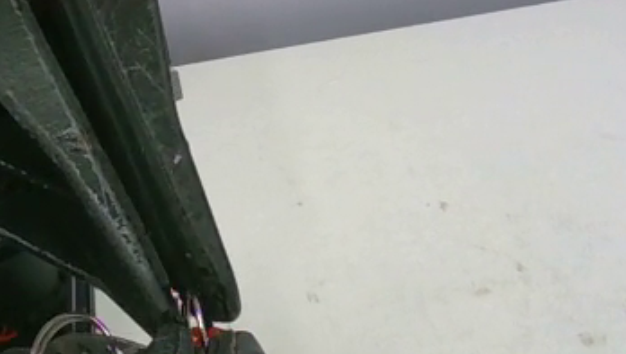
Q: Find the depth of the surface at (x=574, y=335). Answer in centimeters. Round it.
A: 47
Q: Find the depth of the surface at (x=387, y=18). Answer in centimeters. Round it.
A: 77
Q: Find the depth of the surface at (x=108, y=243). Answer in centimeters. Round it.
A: 15
